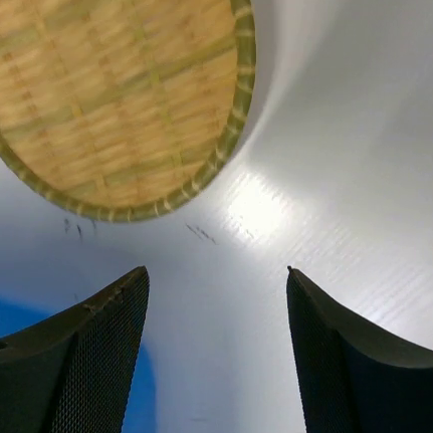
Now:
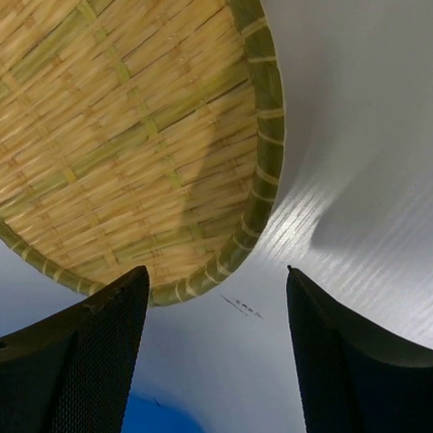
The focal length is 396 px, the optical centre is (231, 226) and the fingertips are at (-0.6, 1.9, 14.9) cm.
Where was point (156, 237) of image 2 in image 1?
[143, 165]
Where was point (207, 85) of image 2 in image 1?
[204, 49]
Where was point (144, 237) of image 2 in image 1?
[132, 165]
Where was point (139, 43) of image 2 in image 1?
[157, 14]
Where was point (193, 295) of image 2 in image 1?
[169, 210]
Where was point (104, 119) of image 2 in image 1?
[117, 68]
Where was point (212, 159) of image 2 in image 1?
[199, 104]
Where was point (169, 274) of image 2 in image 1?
[150, 194]
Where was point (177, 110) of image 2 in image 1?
[177, 66]
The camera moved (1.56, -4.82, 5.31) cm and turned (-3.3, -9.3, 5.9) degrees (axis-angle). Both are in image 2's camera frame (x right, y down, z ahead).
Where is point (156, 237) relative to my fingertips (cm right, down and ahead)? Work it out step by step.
Match in image 1: (143, 165)
Lens distortion: small
Without the rotation = (143, 165) rotated by (3.3, 9.3, -5.9) degrees = (201, 149)
Disparity in y = 149 - 237 = -88 px
Pixels from centre = 149 - 226 = -77 px
Depth = (focal length * move down - pixels from centre * move ahead) / disparity = (396 * (-4.82) - (-77) * 5.31) / (-88) = (-1908.72 - (-408.87)) / (-88) = -1499.85 / (-88) = 17.0 cm
Right of the camera = (x - centre x) * depth / focal length = (156 - 231) * 17.0 / 396 = -3.2 cm
Down from the camera = (y - centre y) * depth / focal length = (237 - 226) * 17.0 / 396 = 0.5 cm
From the fingertips = (right, down, depth) - fingertips = (-3.2, 0.5, 17.0) - (-0.6, 1.9, 14.9) = (-2.6, -1.4, 2.1) cm
Between the fingers? no
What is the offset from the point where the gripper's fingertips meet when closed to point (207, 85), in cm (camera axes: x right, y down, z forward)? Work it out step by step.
Match in image 1: (204, 49)
Lens distortion: small
Without the rotation = (204, 49) rotated by (3.3, 9.3, -5.9) degrees = (249, 22)
Disparity in y = 22 - 85 = -63 px
Pixels from centre = 22 - 226 = -204 px
Depth = (focal length * move down - pixels from centre * move ahead) / disparity = (396 * (-4.82) - (-204) * 5.31) / (-63) = (-1908.72 - (-1083.24)) / (-63) = -825.48 / (-63) = 13.1 cm
Right of the camera = (x - centre x) * depth / focal length = (207 - 231) * 13.1 / 396 = -0.8 cm
Down from the camera = (y - centre y) * depth / focal length = (85 - 226) * 13.1 / 396 = -4.7 cm
From the fingertips = (right, down, depth) - fingertips = (-0.8, -4.7, 13.1) - (-0.6, 1.9, 14.9) = (-0.2, -6.6, -1.8) cm
Between the fingers? no
